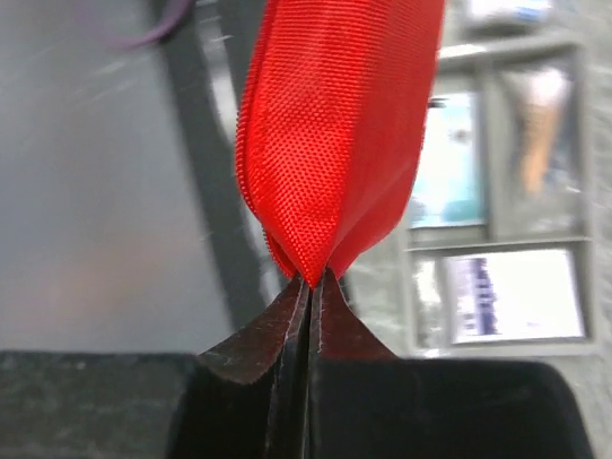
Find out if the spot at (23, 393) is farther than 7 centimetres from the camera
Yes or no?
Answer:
no
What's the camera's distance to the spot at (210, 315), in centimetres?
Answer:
Somewhere near 42 centimetres.
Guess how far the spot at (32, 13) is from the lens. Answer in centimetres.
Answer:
Approximately 43 centimetres.
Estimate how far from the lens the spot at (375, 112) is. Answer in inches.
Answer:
The depth is 5 inches.
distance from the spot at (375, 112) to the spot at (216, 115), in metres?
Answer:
Roughly 0.30 metres in a straight line.
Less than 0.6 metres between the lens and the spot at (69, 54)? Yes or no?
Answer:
yes
